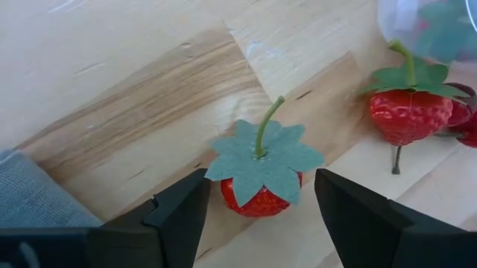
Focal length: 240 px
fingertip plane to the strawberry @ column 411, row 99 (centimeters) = 0.8
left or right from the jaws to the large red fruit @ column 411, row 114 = right
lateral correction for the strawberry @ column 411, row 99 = right
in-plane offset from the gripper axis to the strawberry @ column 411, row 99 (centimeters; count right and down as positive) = 6.5, -3.5
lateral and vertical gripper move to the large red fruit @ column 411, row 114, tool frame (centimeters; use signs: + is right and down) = 6.6, -2.8
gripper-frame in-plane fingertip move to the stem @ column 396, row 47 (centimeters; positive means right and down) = 5.9, -5.6
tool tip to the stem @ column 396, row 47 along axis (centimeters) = 1.6
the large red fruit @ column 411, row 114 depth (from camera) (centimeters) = 10.6
